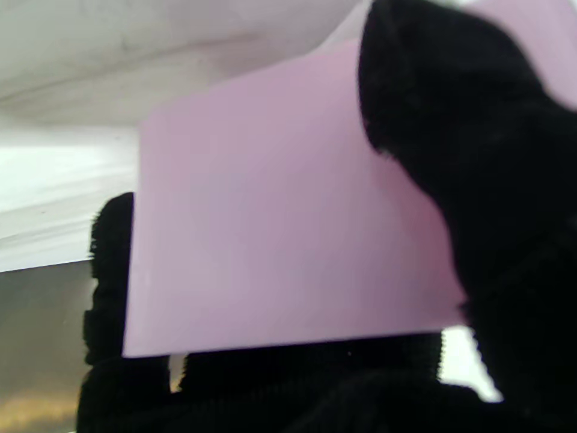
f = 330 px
depth reading for the spot at (215, 27)	103 mm
additional distance the spot at (0, 415) beyond the spot at (130, 138)	152 mm
proximity winner the spot at (78, 245) vs the spot at (242, 74)	The spot at (242, 74)
true distance the spot at (329, 25) to the spot at (7, 93)	112 mm
